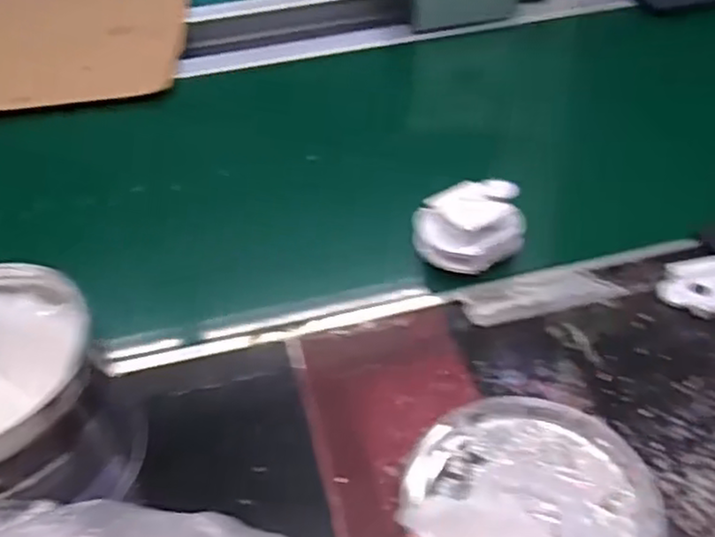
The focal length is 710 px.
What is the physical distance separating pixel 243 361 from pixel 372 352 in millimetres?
85

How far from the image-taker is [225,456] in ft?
1.390

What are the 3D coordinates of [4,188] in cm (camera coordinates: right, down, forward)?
(-32.7, -7.4, 65.9)

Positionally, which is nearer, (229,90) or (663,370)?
(663,370)

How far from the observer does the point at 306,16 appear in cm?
91.4

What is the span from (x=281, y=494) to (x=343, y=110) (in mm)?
559

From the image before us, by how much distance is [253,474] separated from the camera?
41.2 centimetres

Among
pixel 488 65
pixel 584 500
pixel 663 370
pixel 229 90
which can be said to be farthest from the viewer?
pixel 488 65

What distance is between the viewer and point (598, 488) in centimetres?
38.4

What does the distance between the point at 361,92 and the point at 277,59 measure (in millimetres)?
111

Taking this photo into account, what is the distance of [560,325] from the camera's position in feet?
1.547

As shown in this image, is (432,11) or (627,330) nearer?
(627,330)

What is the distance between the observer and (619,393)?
43.0 cm

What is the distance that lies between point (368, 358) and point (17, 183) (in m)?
0.401

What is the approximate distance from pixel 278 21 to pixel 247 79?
0.151 meters

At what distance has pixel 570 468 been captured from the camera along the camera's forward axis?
395mm

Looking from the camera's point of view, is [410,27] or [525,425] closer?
[525,425]

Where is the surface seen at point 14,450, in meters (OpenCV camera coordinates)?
(-0.161, 0.086, 0.332)

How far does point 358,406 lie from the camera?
1.436 ft

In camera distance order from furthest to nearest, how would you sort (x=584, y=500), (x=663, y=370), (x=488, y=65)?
(x=488, y=65)
(x=663, y=370)
(x=584, y=500)

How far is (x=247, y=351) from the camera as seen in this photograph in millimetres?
466

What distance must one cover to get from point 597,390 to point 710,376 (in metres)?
0.071

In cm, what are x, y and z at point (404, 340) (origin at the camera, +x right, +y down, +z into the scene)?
(3.2, 4.8, 47.6)
